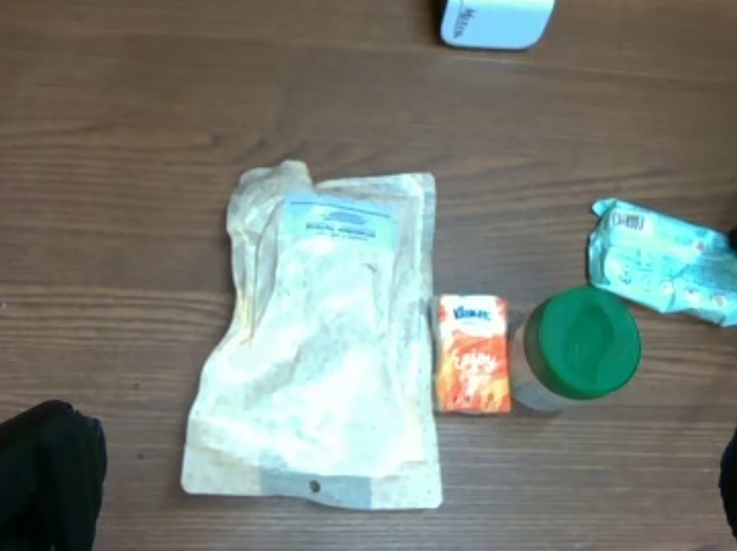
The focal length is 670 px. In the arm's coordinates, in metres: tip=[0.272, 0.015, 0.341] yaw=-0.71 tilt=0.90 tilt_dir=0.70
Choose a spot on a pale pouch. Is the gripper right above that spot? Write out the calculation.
Pale pouch: pixel (311, 427)
Spot straight below the gripper: (291, 492)
Offset right in the image ≈ 0.009 m
Offset up in the image ≈ 0.037 m
Image right, in the arm's axes = (cos(yaw), sin(yaw)) = (cos(-0.71), sin(-0.71)) = (0.758, -0.652)
Image up, in the arm's axes = (-sin(yaw), cos(yaw)) = (0.652, 0.758)
Move = offset right · image right + offset up · image up = 0.009 · (0.758, -0.652) + 0.037 · (0.652, 0.758) = (0.031, 0.022) m
Goal = tip + move = (0.272, 0.015) + (0.031, 0.022) = (0.303, 0.037) m
Length of the move = √(0.031² + 0.022²) = 0.038 m
Lined up (within 0.02 m)? 0.038 ≥ 0.02, so no
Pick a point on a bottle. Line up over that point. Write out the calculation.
Bottle: pixel (574, 347)
Spot straight below the gripper: (291, 492)
Offset right in the image ≈ 0.157 m
Offset up in the image ≈ 0.080 m
Image right, in the arm's axes = (cos(yaw), sin(yaw)) = (cos(-0.71), sin(-0.71)) = (0.758, -0.652)
Image up, in the arm's axes = (-sin(yaw), cos(yaw)) = (0.652, 0.758)
Move = offset right · image right + offset up · image up = 0.157 · (0.758, -0.652) + 0.080 · (0.652, 0.758) = (0.171, -0.042) m
Goal = tip + move = (0.272, 0.015) + (0.171, -0.042) = (0.443, -0.027) m
Length of the move = √(0.171² + (-0.042)²) = 0.176 m
Lined up before the move (within 0.02 m)? 0.176 ≥ 0.02, so no
